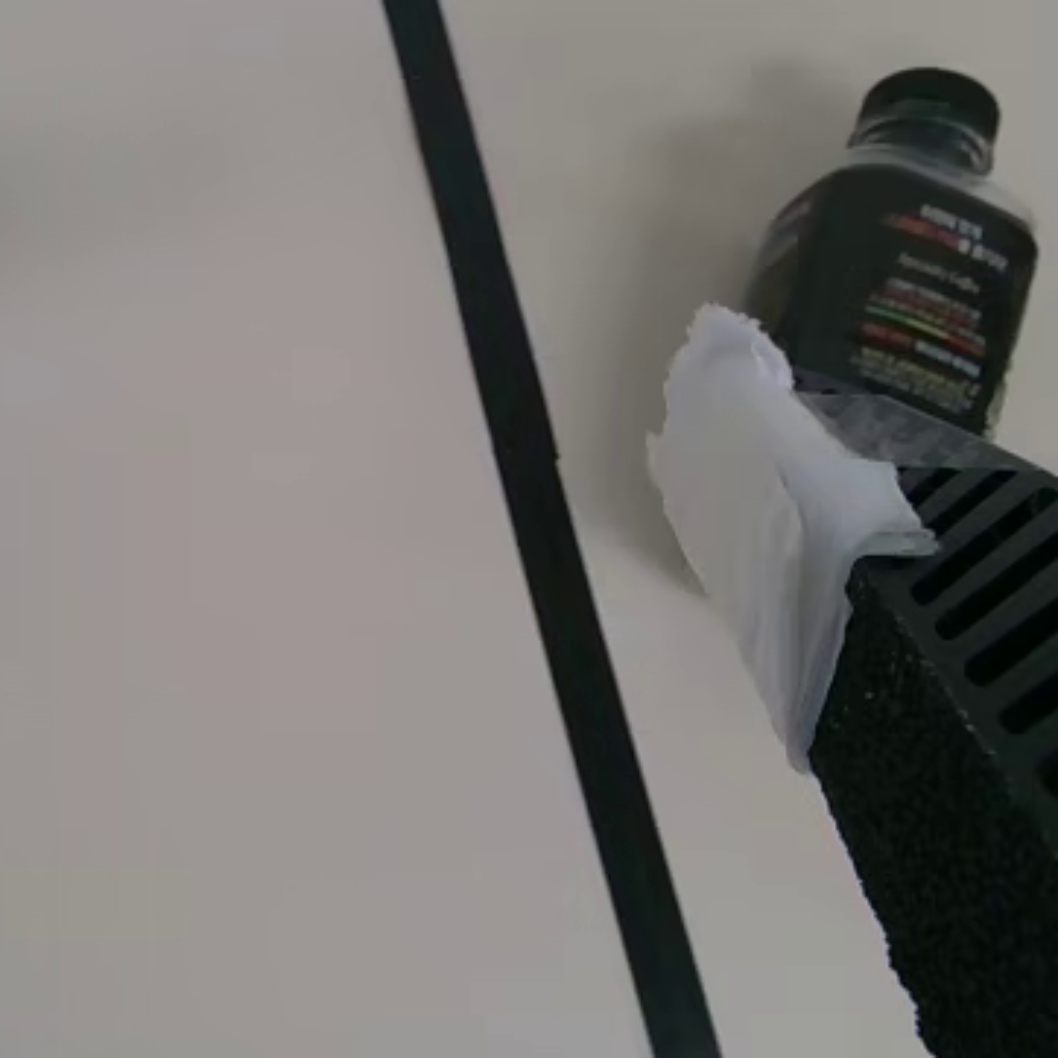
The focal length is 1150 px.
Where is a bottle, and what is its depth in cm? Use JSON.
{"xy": [892, 273], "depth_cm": 30.4}
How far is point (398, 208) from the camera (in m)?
0.363
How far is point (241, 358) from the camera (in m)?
0.346
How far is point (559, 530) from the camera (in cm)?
34.5
